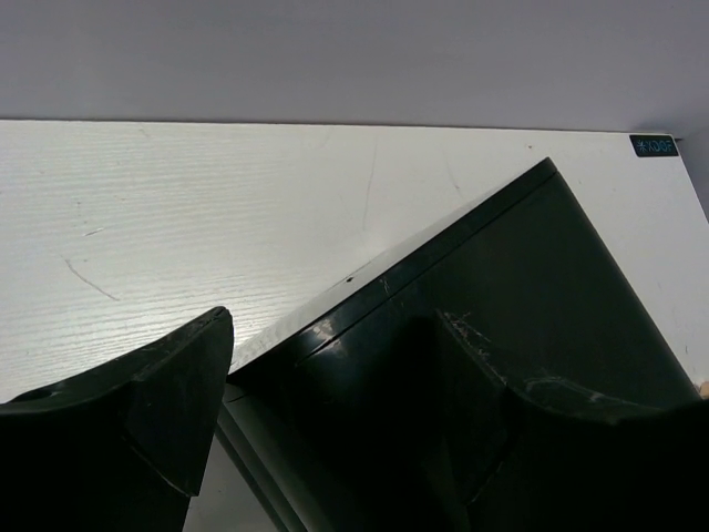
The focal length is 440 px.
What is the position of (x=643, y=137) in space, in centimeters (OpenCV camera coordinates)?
(41.7, -18.6, 60.4)

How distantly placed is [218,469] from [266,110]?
26.3 centimetres

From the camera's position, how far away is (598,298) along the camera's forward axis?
0.628 ft

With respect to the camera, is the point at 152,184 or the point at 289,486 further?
the point at 152,184

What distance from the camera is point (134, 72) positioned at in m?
0.266

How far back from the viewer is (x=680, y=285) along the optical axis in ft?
1.802

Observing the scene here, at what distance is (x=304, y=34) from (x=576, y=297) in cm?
21.7

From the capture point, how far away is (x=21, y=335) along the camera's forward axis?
0.832 feet

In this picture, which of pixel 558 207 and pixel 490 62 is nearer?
pixel 558 207

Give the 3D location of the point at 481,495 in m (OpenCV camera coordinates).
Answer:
(0.030, 0.049, 0.094)

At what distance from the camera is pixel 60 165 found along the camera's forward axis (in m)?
0.285

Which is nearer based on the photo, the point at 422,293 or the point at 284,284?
the point at 422,293

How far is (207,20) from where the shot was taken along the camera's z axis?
9.43 inches

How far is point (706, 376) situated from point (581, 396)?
60.7 centimetres

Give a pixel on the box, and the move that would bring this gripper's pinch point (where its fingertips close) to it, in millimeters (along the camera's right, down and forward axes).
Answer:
[499,288], offset (64, -10, 18)

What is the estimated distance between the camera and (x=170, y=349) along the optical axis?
10.3cm

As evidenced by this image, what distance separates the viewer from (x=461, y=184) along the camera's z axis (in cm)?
43.3

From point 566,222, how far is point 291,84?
217 mm
